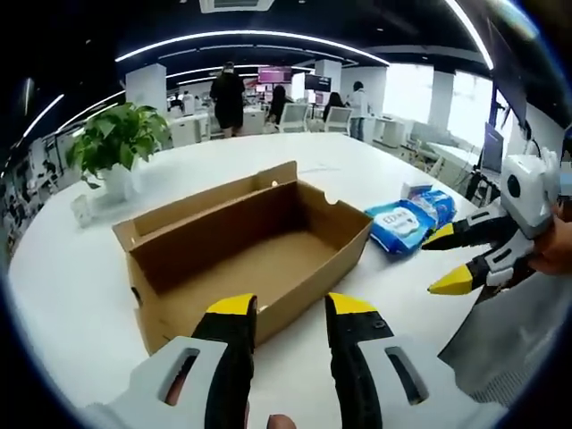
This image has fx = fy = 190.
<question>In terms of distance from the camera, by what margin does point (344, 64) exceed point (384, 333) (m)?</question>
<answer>5.058 m.</answer>
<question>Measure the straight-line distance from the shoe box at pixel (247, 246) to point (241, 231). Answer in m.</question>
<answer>0.033 m.</answer>
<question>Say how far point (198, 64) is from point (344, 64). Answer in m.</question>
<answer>5.001 m.</answer>
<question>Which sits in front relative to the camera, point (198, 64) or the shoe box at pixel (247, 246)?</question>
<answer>The shoe box at pixel (247, 246).</answer>
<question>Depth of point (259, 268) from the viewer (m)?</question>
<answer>0.272 m.</answer>
